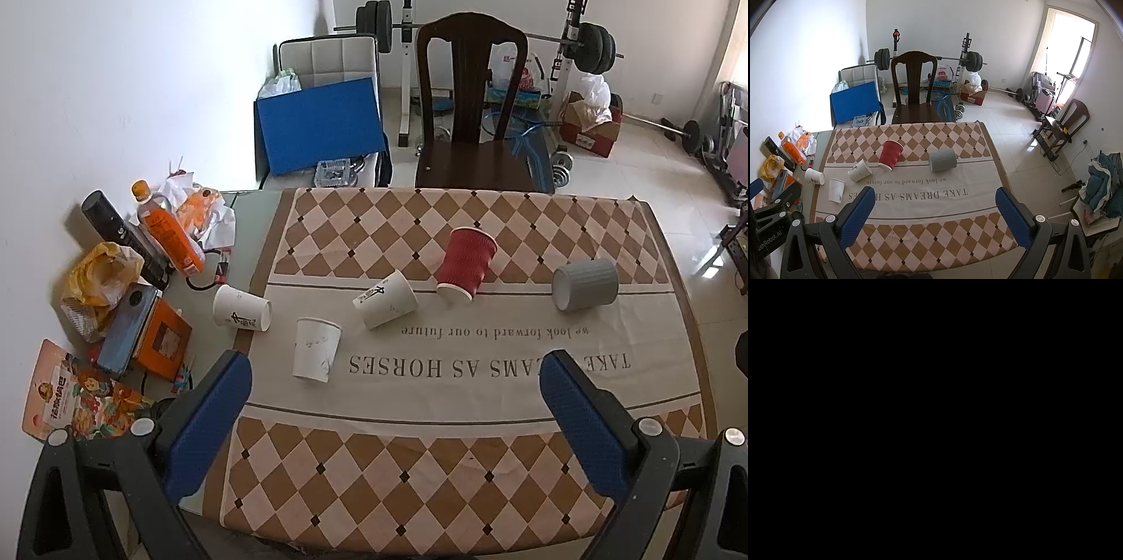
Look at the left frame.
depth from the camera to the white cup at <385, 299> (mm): 542
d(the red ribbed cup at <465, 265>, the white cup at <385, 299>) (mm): 142
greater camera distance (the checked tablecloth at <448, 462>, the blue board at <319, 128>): blue board
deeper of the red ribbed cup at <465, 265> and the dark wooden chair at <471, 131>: dark wooden chair
